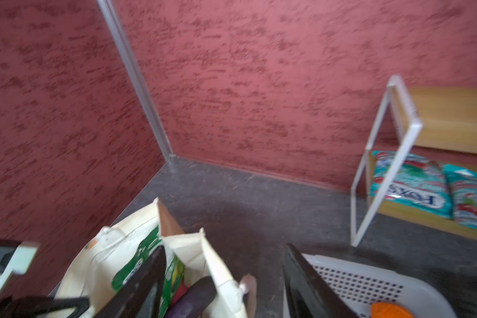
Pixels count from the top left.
Prompt: In the camera view, is neither 'the gripper is left of the purple eggplant at (191,304)' nor 'the purple eggplant at (191,304) is right of the gripper' false?
Response: no

Prompt: Seen from the wrist camera, if a straight sideways move brings the gripper against the green packet at (174,273), which side of the green packet at (174,273), right or left, stays untouched?
Response: left

